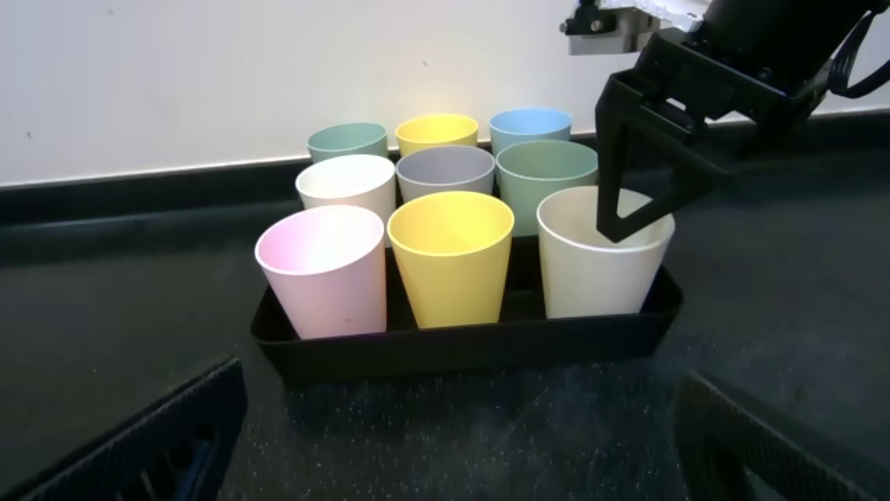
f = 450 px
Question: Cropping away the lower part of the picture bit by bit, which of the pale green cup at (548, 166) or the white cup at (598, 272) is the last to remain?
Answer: The pale green cup

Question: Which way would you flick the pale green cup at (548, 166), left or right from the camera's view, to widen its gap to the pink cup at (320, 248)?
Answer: Right

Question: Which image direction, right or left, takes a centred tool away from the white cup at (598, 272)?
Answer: Left

